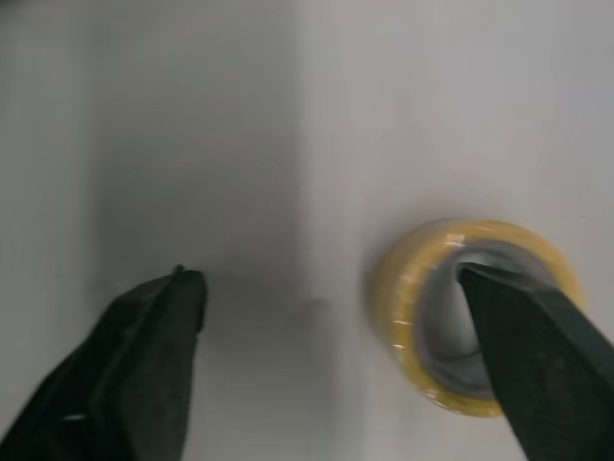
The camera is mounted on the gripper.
Tell which is farther away: the point at (569,321) or the point at (185,269).
A: the point at (569,321)
B: the point at (185,269)
-> B
Measure how far the point at (318,326) and the point at (220,110) are from each other.
A: 0.036 m
B: 0.064 m
C: 0.195 m
D: 0.111 m
-> B
Find the depth of the point at (220,110).
A: 0.103 m
B: 0.022 m
C: 0.048 m
-> A
Work out how far the point at (325,106) is from the camera's viewpoint.
A: 0.108 m
B: 0.017 m
C: 0.032 m
D: 0.058 m
-> A
distance from camera to the point at (285,18)?
A: 0.049 m
B: 0.023 m
C: 0.105 m
D: 0.227 m
-> C
Less than 0.2 m from the camera: is that where the point at (318,326) is?
A: Yes
B: No
-> A
